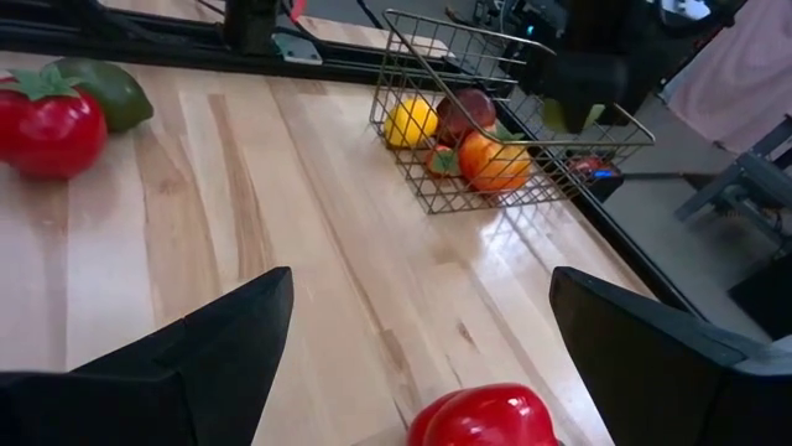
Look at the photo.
The width across the orange tomato at 479,150 works out to 5.5 cm.
In real life, the orange tomato at 479,150 is about 8.3 cm long.
The distance from the camera to the red pepper at 490,415 comes out to 21.4 cm.
